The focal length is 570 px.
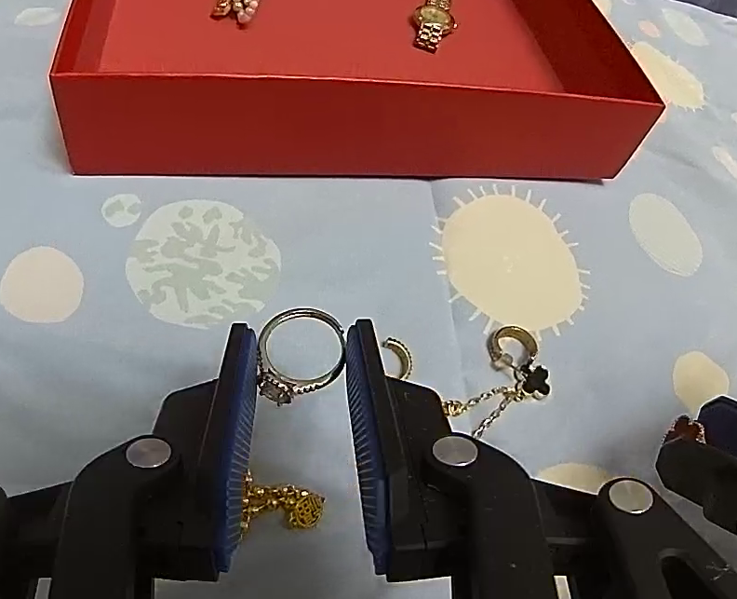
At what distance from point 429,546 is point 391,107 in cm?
15.2

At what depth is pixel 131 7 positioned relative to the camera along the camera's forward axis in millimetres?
240

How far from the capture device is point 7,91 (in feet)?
0.646

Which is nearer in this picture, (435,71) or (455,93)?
(455,93)

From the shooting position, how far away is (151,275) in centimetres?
18.0

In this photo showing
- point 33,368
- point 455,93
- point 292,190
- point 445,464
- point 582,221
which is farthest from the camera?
point 582,221

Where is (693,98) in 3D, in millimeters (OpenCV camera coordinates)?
(224, -124, 329)

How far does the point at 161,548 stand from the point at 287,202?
0.156m

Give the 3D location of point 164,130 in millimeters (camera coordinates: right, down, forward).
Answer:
(-68, -55, 178)

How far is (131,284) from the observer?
17.7 centimetres

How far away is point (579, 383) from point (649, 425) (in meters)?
0.036

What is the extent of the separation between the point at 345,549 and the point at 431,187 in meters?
0.141

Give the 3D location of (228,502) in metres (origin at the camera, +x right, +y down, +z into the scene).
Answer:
(-0.019, 0.030, 0.077)

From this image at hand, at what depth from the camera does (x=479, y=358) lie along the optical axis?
0.199 meters

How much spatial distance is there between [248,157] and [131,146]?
0.042 metres

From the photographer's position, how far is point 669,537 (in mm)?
64

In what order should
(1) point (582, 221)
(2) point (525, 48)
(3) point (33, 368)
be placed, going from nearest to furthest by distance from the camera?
(3) point (33, 368) → (1) point (582, 221) → (2) point (525, 48)

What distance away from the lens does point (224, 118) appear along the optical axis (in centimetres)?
17.9

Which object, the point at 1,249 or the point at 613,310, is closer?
the point at 1,249

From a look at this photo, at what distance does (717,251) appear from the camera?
0.857 ft

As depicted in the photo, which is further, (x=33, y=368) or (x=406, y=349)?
(x=406, y=349)

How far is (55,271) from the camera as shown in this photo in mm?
171

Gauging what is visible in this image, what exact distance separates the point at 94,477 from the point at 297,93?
138 mm
